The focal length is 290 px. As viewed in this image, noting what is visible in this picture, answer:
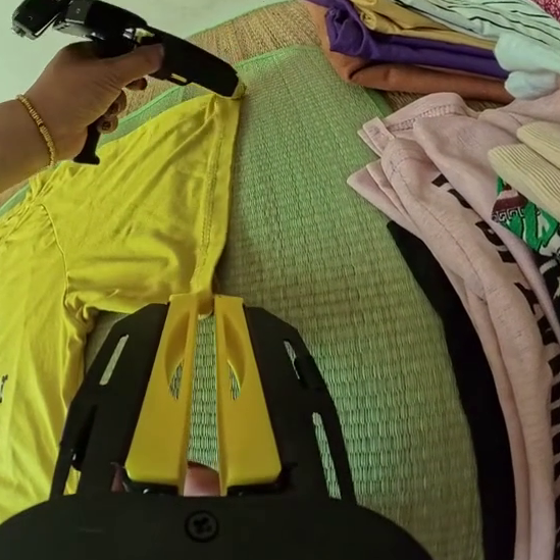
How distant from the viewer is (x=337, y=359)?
6.59 inches

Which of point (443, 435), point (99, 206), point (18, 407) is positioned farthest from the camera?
point (99, 206)

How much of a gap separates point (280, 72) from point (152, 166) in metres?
0.208

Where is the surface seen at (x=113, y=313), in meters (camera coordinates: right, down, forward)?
(-0.151, 0.029, 0.229)

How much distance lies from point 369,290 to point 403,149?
0.324 feet

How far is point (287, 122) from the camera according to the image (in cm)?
27.4

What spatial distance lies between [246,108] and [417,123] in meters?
0.208

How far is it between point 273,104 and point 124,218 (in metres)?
0.212

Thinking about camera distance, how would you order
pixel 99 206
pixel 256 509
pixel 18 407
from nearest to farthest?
pixel 256 509 → pixel 18 407 → pixel 99 206

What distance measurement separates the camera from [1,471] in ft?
0.554

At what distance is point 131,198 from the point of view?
0.289m

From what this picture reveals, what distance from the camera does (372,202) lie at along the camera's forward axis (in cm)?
20.3

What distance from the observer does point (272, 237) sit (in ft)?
0.713

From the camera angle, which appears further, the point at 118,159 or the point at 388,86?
the point at 118,159

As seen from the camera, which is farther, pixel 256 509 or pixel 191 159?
pixel 191 159

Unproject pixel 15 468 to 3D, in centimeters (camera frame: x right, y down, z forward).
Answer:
(-26.8, 20.2, 16.9)

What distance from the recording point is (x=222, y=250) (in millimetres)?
225

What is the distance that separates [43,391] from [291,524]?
0.290m

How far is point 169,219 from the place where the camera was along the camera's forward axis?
252mm

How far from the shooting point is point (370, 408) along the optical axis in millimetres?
150

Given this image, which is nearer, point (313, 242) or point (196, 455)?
point (196, 455)

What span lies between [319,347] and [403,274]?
0.070m

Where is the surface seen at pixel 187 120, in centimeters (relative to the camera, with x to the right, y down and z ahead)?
(-10.6, -20.4, 32.0)
